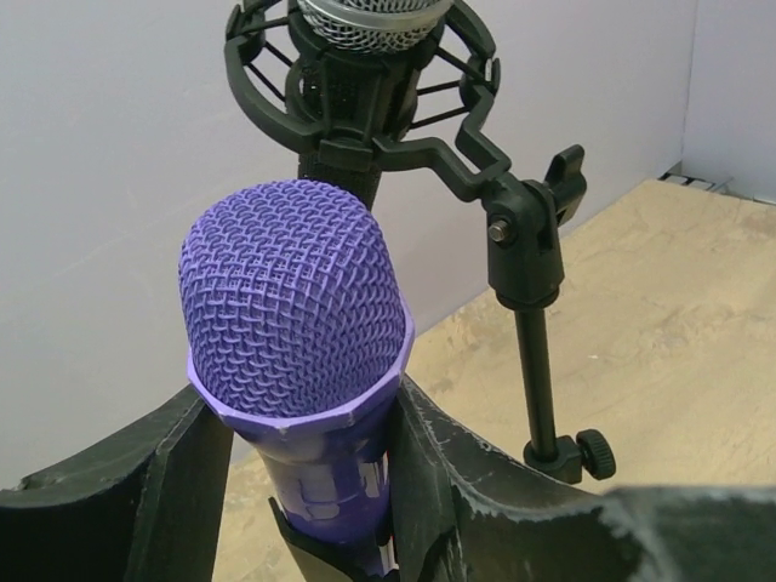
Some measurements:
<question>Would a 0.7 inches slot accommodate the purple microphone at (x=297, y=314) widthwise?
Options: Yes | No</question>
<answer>No</answer>
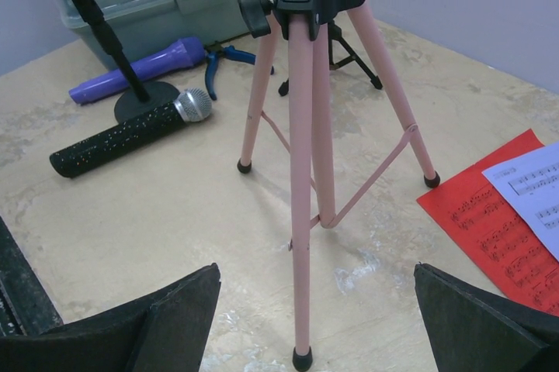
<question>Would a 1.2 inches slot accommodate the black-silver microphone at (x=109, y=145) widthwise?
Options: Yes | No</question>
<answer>No</answer>
